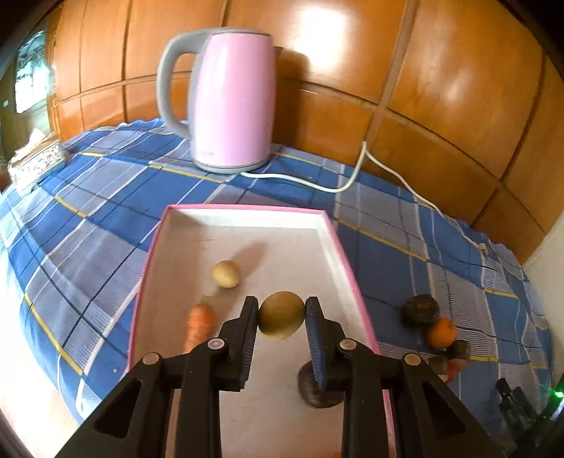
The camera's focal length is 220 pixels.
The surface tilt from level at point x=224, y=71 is 85 degrees.
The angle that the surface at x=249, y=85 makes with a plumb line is 7 degrees.
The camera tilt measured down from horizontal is 43 degrees.
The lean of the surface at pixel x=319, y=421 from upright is 89 degrees.
